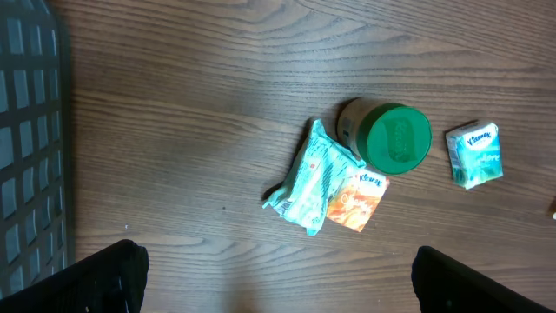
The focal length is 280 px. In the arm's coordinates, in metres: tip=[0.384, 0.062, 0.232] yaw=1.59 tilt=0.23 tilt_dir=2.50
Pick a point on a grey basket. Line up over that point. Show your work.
Grey basket: pixel (36, 165)
Going straight down, the gripper lands at: (248, 130)
Gap right in the image ≈ -0.170 m
Gap up in the image ≈ -0.010 m
Image right, in the arm's axes = (cos(yaw), sin(yaw)) = (cos(1.59), sin(1.59)) = (-0.019, 1.000)
Image up, in the arm's axes = (-sin(yaw), cos(yaw)) = (-1.000, -0.019)
Move = gap right * image right + gap up * image up = -0.170 * (-0.019, 1.000) + (-0.010) * (-1.000, -0.019) = (0.013, -0.170) m
Target = tip + move = (0.384, 0.062) + (0.013, -0.170) = (0.397, -0.108) m
Distance to move = sqrt(0.013^2 + (-0.170)^2) = 0.170 m
Already lined up (within 0.02 m)? 0.170 >= 0.02, so no
